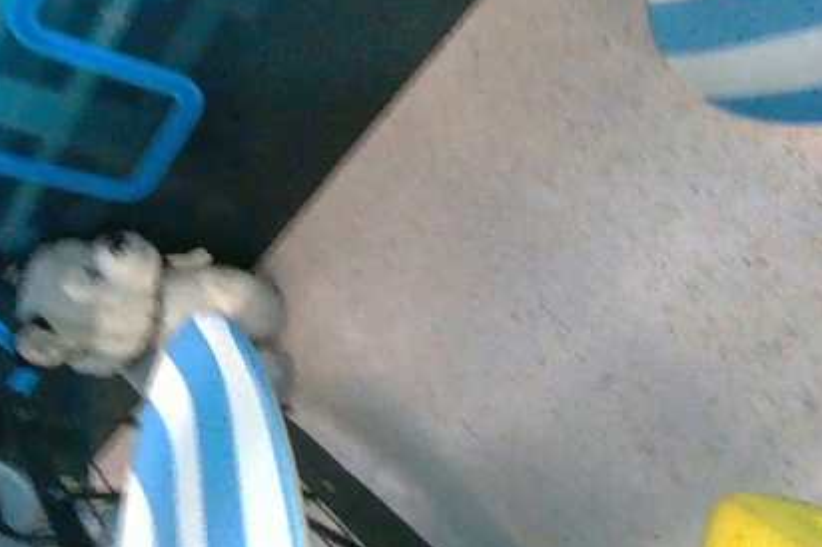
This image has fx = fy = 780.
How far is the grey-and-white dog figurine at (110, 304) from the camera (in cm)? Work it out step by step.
Real span ≈ 22.5 cm
Endpoints: (16, 296), (284, 319)
Apparent span = sqrt((284 - 16)^2 + (319 - 296)^2) = 269 px
Depth = focal length * real span / apparent span = 780 * 22.5 / 269 = 65.2 cm
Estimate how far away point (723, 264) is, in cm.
38.7
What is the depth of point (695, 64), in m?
0.41
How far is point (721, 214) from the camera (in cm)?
39.3
